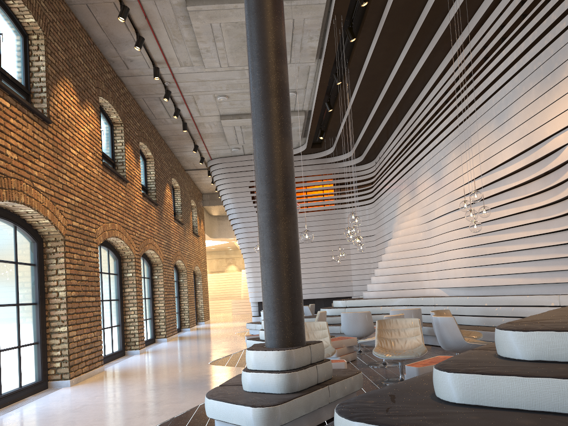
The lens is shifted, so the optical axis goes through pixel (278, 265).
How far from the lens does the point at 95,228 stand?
875 centimetres

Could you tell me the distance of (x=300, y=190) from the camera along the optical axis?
17201mm

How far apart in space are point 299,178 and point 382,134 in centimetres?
421

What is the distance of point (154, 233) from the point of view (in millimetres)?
13197

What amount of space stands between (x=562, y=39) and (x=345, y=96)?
22.8 feet

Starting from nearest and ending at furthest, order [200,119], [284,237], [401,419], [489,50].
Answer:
[401,419], [284,237], [489,50], [200,119]

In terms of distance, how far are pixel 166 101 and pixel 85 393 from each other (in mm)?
7320

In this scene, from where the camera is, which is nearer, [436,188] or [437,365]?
[437,365]

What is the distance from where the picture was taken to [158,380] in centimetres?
728

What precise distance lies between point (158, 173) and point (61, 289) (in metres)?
7.57

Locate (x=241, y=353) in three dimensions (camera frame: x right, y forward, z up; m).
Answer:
(-0.76, 10.13, -1.81)

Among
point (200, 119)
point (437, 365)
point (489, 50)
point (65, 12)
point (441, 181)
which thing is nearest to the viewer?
point (437, 365)

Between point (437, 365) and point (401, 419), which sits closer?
point (401, 419)

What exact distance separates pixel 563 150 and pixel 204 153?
12.8 m

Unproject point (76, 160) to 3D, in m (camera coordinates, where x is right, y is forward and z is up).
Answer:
(-3.31, 8.04, 1.73)

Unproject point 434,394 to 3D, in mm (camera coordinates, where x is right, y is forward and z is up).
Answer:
(910, 2858, -749)

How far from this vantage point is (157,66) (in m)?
10.4

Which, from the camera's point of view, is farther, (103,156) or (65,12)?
(103,156)

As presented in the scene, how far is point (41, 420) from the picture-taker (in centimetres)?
521

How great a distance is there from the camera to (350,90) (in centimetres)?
1182

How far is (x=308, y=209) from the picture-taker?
56.1ft

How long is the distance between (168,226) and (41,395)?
899cm

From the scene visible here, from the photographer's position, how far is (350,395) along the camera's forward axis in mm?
4848
